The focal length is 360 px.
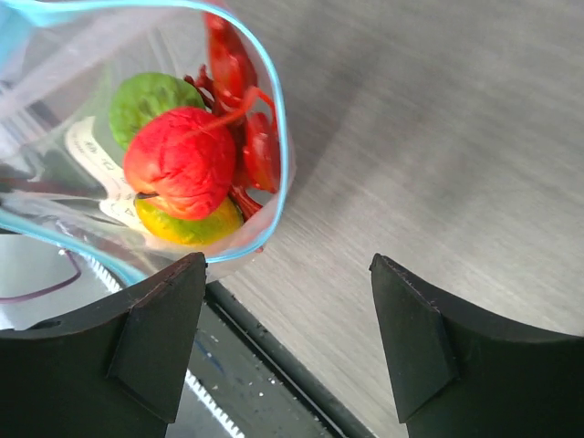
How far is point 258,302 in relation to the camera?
1.352 feet

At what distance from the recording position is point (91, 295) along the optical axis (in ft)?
1.95

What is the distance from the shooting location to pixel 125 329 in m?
0.08

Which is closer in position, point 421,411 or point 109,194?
point 421,411

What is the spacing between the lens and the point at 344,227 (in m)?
0.34

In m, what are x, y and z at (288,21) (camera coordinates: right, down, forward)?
(-0.004, -0.190, 0.342)

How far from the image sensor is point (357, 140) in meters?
0.32

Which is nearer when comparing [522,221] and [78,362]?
[78,362]

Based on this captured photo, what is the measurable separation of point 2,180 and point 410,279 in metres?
0.18

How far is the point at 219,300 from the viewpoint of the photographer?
0.46 meters

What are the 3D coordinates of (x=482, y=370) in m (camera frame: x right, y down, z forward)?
(0.033, 0.027, 0.062)

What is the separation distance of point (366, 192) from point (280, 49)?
165 millimetres

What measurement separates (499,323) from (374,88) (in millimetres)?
271

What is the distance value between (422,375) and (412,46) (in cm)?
27.7

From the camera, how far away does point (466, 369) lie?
0.07 m

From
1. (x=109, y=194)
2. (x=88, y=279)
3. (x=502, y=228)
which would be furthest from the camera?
(x=88, y=279)

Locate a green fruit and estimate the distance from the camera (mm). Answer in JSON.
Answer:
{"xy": [151, 100], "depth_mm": 233}

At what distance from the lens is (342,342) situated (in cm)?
36.3
